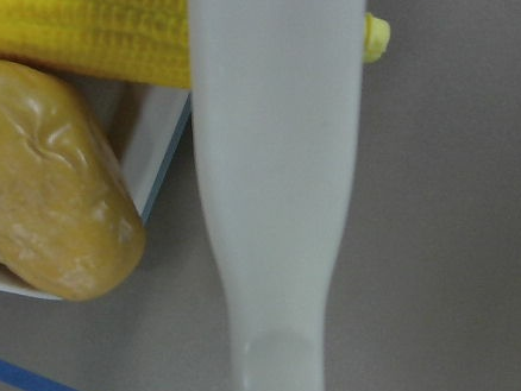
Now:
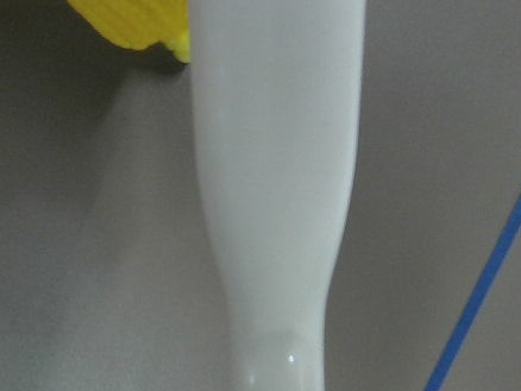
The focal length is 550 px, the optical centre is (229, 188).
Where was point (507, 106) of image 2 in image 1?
out of view
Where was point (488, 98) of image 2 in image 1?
out of view
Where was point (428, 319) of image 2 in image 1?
out of view
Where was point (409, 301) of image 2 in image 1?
out of view
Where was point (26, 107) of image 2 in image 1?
hidden
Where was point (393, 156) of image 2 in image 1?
out of view
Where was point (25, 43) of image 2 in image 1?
hidden
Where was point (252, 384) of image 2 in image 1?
moved
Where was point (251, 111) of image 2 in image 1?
moved
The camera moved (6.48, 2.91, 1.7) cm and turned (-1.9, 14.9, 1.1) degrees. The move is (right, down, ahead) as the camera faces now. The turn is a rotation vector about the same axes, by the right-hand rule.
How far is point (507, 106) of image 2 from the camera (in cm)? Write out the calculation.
In image 1: out of view, so can't triangulate
Depth ~ 29.7 cm
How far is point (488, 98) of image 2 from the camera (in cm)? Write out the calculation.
In image 1: out of view, so can't triangulate
Depth ~ 29.3 cm
